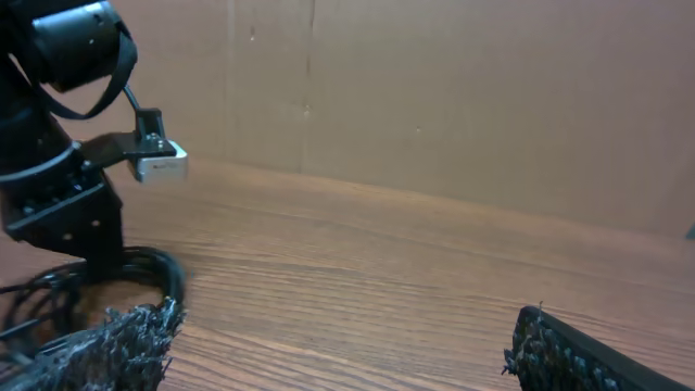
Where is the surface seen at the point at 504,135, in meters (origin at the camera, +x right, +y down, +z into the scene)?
(0.259, -0.095, 0.569)

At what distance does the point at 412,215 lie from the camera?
0.55 metres

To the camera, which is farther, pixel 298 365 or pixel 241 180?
pixel 241 180

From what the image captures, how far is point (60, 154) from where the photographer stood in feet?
0.84

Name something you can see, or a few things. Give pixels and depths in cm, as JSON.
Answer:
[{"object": "cardboard wall", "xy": [436, 98], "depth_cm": 56.5}]

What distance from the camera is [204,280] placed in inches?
14.41

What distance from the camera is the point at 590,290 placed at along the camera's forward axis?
0.42 m

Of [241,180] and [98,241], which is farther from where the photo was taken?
[241,180]

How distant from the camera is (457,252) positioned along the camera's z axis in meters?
0.47

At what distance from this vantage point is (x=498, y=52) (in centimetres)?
52.5

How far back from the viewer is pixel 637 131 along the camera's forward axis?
53.6 centimetres

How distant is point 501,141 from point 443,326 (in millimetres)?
352

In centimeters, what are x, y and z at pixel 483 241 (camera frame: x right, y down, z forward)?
(19.8, 6.8, 50.1)

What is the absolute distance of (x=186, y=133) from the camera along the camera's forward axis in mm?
661

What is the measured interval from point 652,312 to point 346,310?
1.162 ft

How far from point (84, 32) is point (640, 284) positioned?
636mm

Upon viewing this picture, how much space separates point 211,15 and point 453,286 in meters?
0.55

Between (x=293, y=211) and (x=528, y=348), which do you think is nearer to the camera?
(x=528, y=348)
